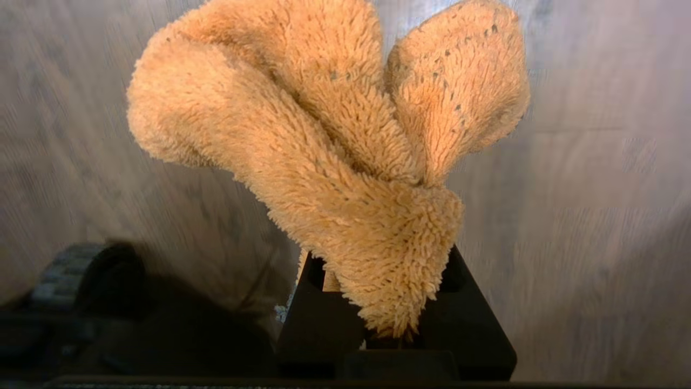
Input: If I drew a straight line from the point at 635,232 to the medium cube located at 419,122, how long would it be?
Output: No medium cube visible
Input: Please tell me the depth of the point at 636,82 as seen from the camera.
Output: 400 mm
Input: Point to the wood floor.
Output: 593,216
